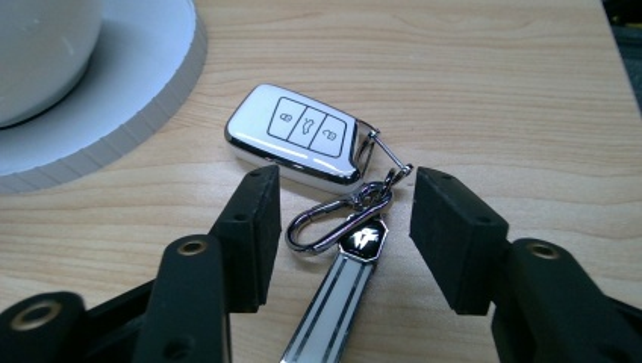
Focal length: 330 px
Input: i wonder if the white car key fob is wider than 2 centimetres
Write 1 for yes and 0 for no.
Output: 1
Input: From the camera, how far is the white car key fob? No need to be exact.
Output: roughly 14 centimetres
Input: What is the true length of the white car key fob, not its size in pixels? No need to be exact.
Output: roughly 6 centimetres
